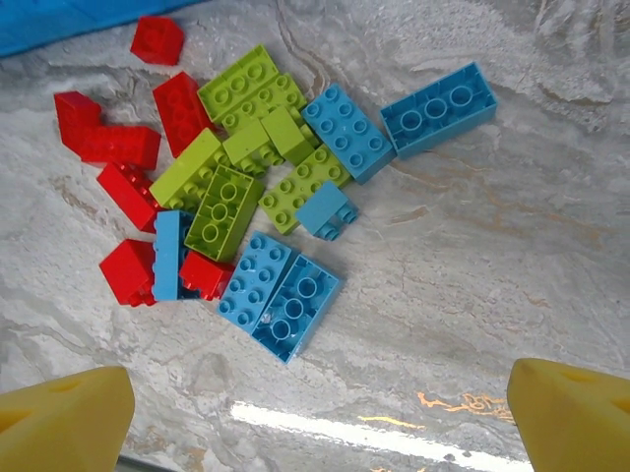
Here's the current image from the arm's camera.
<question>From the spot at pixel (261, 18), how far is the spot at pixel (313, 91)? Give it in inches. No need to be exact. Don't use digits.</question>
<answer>three inches</answer>
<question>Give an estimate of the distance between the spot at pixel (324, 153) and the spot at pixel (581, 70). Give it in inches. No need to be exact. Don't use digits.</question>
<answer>seven inches</answer>
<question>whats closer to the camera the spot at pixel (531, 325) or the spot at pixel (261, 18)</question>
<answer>the spot at pixel (531, 325)</answer>
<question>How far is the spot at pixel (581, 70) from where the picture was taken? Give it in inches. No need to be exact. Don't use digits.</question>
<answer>nine inches</answer>
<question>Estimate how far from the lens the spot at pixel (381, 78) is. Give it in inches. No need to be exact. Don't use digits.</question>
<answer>eleven inches</answer>
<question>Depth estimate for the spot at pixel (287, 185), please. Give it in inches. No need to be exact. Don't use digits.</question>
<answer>eleven inches</answer>
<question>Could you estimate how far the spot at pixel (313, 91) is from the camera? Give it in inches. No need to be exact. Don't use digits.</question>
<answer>eleven inches</answer>
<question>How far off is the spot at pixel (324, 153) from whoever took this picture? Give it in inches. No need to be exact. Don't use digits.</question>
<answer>ten inches</answer>
